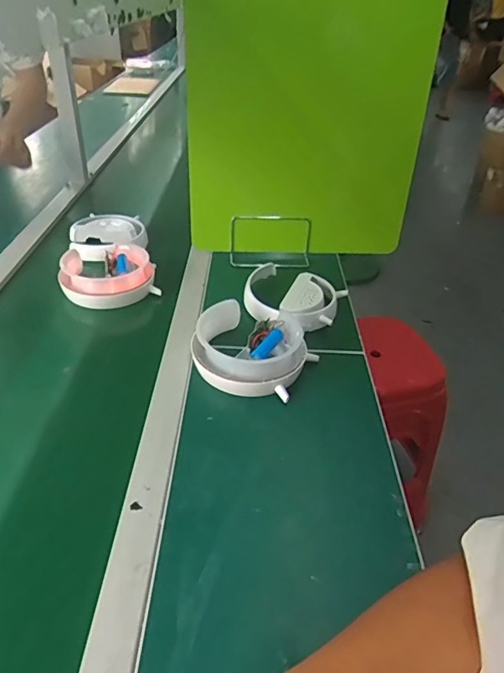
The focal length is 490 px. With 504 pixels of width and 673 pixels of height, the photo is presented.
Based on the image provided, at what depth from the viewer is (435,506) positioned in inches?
53.53

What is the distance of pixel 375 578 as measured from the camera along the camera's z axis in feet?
1.444

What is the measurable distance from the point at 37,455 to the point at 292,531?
0.936 ft

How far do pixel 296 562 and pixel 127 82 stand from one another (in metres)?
2.547

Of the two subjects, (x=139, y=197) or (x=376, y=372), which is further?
(x=139, y=197)

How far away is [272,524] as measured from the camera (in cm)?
48.0

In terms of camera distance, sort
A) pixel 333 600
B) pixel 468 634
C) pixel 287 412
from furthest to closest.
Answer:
pixel 287 412 → pixel 333 600 → pixel 468 634

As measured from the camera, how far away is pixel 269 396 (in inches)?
24.47

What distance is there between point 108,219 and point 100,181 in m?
0.330

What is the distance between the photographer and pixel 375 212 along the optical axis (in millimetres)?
1119

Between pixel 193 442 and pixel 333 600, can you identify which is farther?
pixel 193 442

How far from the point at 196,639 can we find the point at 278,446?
0.214 m

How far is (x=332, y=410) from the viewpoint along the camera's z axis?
2.034ft

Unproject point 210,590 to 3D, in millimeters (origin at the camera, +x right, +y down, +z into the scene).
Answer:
(-37, 223, 428)

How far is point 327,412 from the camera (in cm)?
61.7

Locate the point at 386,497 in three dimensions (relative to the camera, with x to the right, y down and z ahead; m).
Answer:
(0.142, 0.171, 0.515)

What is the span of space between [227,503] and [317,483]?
101 millimetres

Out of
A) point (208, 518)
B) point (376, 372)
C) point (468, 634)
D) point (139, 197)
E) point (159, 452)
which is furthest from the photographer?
point (139, 197)

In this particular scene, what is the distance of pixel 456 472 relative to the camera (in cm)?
134.4

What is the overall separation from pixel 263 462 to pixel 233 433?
54 millimetres

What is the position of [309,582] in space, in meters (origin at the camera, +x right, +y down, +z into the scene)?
(0.052, 0.221, 0.438)

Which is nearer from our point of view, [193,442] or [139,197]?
[193,442]

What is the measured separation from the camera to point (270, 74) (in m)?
0.950
